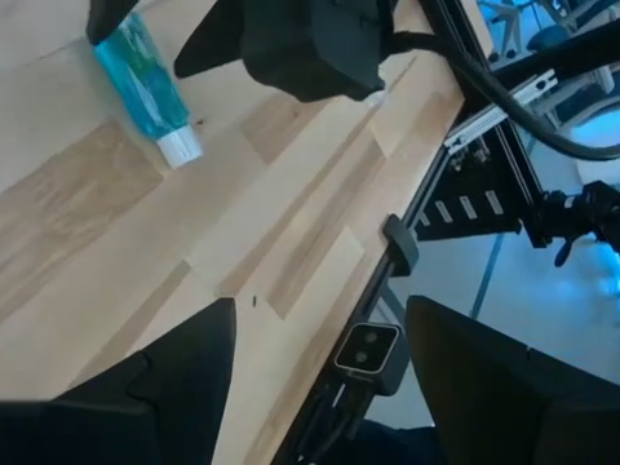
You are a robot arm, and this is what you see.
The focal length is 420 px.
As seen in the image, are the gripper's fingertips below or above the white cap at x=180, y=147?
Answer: below
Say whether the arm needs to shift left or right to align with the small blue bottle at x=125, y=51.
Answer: left
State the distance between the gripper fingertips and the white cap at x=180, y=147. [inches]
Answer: 6.9in
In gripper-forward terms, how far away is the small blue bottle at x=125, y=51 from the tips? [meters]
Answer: 0.158m
